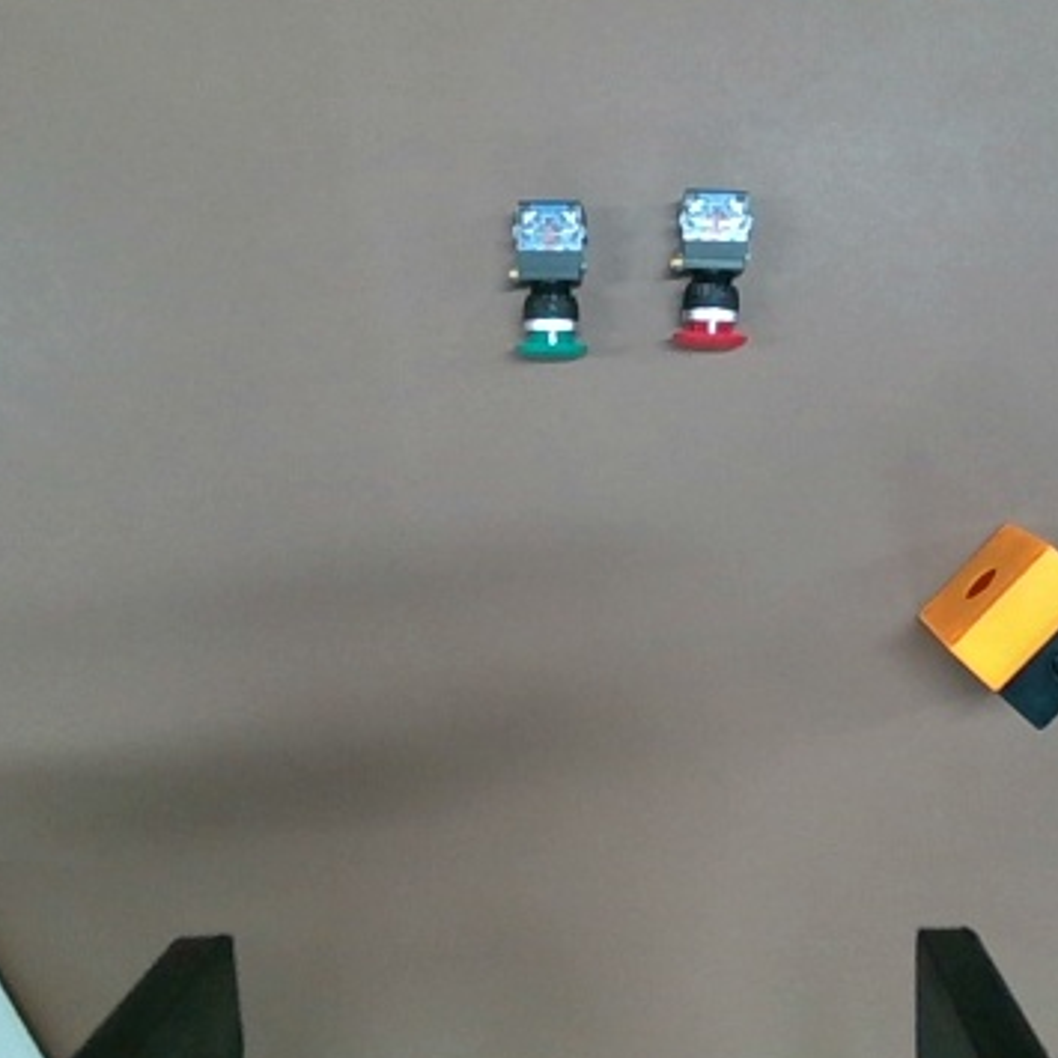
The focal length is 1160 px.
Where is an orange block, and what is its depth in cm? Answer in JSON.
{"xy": [1020, 588], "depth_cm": 56.6}
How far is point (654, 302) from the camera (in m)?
0.62
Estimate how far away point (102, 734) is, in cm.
65.9
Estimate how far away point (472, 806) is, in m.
0.67
